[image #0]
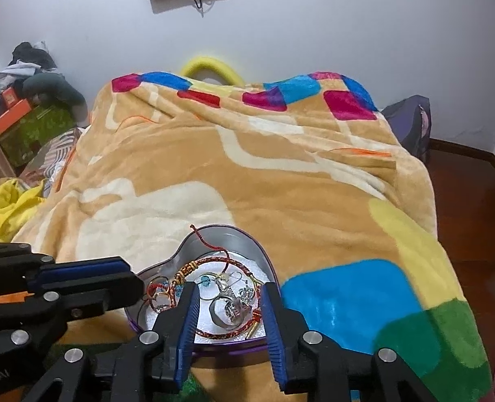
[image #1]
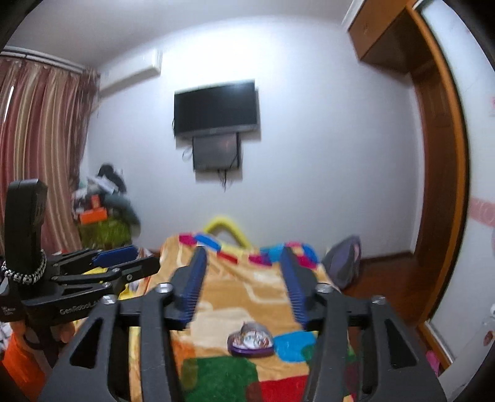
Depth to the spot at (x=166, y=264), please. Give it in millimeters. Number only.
801
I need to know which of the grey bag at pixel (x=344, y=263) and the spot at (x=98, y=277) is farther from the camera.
grey bag at pixel (x=344, y=263)
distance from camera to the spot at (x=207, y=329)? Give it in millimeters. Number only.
405
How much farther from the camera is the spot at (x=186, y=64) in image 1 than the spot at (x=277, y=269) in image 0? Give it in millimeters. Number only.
1267
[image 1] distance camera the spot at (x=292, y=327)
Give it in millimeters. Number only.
396
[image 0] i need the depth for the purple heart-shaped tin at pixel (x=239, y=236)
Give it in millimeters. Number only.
181
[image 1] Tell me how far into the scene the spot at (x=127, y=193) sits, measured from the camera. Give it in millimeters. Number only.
1776
